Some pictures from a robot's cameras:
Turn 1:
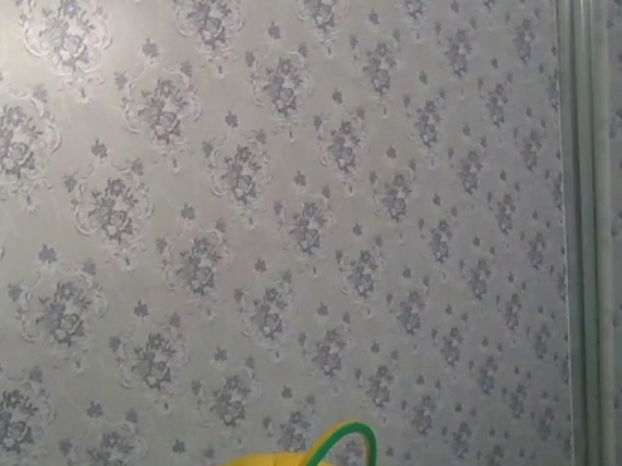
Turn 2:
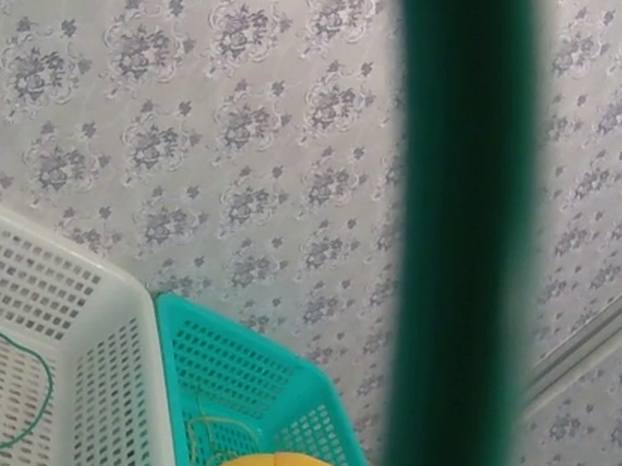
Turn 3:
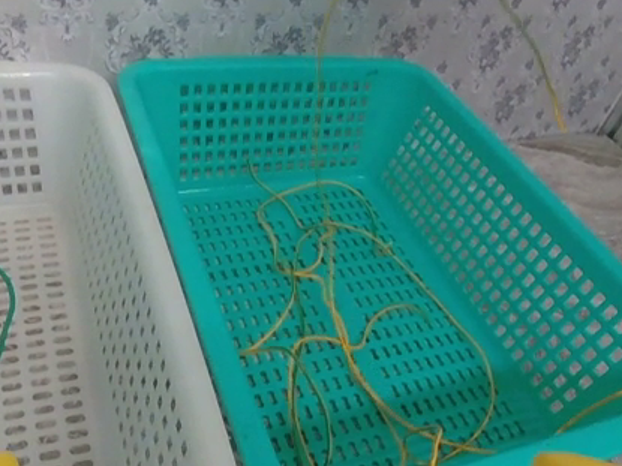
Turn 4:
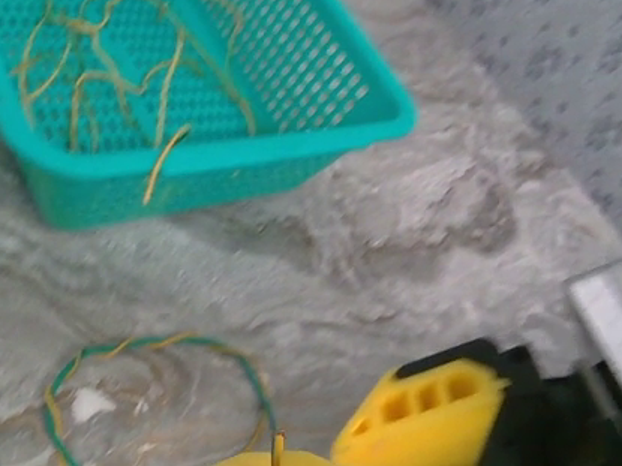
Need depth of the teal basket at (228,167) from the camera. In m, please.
0.294
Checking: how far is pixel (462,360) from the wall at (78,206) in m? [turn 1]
0.486
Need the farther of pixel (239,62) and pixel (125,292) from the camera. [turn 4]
pixel (239,62)
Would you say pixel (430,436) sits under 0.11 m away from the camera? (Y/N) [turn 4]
N
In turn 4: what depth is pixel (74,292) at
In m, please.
0.326
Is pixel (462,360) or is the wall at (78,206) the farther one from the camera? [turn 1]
pixel (462,360)
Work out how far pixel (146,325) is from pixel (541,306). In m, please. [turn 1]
0.553
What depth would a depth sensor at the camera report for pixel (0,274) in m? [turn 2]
0.518
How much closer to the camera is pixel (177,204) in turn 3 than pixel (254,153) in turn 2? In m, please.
0.258
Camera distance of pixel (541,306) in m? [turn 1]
0.800
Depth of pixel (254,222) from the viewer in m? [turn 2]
0.621
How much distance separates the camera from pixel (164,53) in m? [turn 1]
0.454
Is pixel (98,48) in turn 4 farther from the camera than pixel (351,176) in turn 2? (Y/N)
N
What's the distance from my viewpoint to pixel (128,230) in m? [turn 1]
0.449
